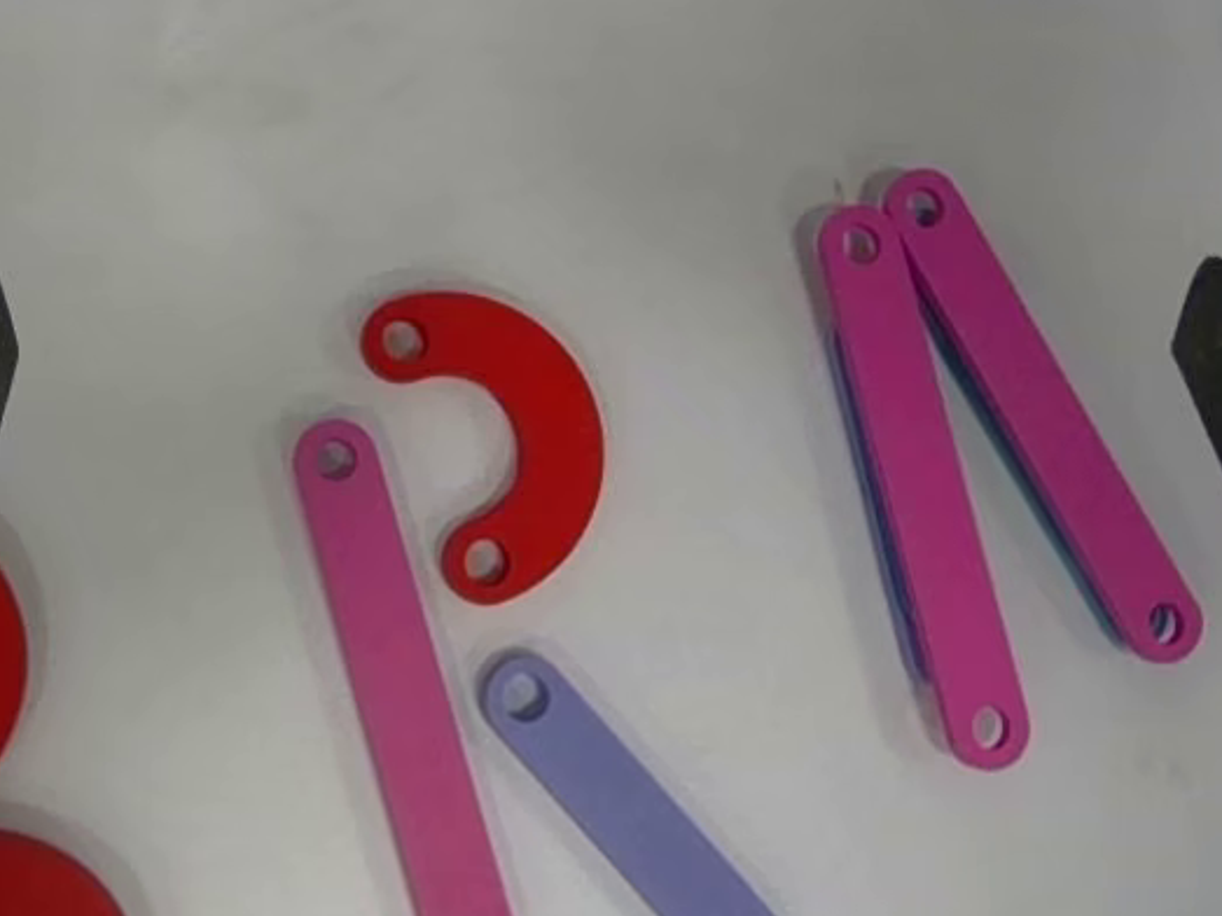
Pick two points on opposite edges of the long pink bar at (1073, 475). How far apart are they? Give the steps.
Physical size ≈ 12.9 cm
Opposite edges: (902, 178), (1178, 658)
Size in the image = √((1178 - 902)² + (658 - 178)²) = 554 px
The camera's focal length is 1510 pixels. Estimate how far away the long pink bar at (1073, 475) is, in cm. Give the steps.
Distance = focal length · physical size / size in the image = 1510 · 12.9 / 554 = 35.2 cm
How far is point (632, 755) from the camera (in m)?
0.324
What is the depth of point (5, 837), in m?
0.288
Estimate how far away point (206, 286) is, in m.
0.323
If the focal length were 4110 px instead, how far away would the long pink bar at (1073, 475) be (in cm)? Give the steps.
Distance = focal length · physical size / size in the image = 4110 · 12.9 / 554 = 95.7 cm
